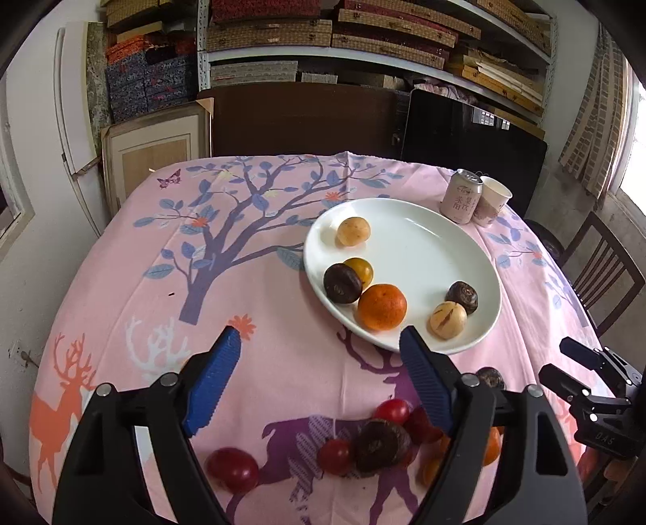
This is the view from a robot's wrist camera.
Q1. Is the small orange at (382, 307)'s width under 2 cm?
a) Yes b) No
A1. b) No

Q2. Is the dark purple fruit at (342, 283)'s width under 1.5 cm?
a) No b) Yes
A2. a) No

Q3. From where this photo was taken, how far away is the white plate?
a) 213.7 cm b) 115.5 cm c) 33.7 cm d) 62.4 cm
A3. c) 33.7 cm

Q4. What's the distance to the dark purple fruit at (342, 283) from the camera position?
a) 249.6 cm b) 51.7 cm c) 113.6 cm d) 23.5 cm
A4. d) 23.5 cm

Q5. For the log: distance between the red fruit at (395, 410) and the dark purple fruit at (342, 283)?
a) 8.7 cm b) 12.7 cm
A5. b) 12.7 cm

